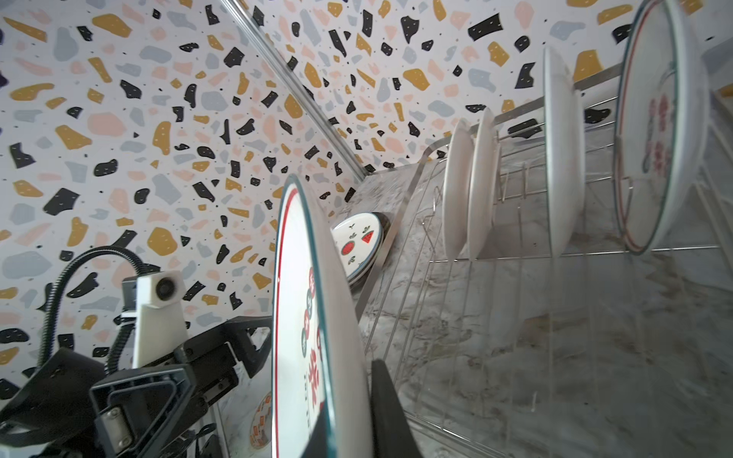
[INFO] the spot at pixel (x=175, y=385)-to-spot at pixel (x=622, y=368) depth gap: 3.7 centimetres.
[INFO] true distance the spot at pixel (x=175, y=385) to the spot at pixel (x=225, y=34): 81.4 centimetres.
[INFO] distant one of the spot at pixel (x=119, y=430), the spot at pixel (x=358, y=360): The spot at pixel (x=119, y=430).
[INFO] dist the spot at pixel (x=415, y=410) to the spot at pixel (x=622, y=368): 20.3 centimetres.
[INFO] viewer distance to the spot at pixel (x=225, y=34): 69.2 centimetres.
